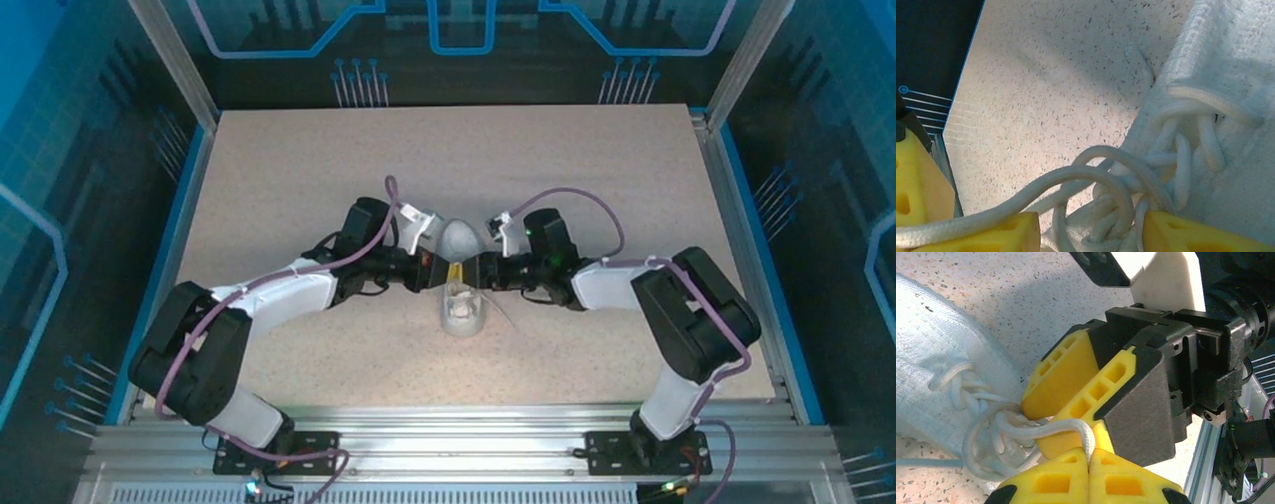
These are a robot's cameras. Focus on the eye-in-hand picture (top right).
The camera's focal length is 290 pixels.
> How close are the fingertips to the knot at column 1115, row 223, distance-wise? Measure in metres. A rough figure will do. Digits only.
0.01
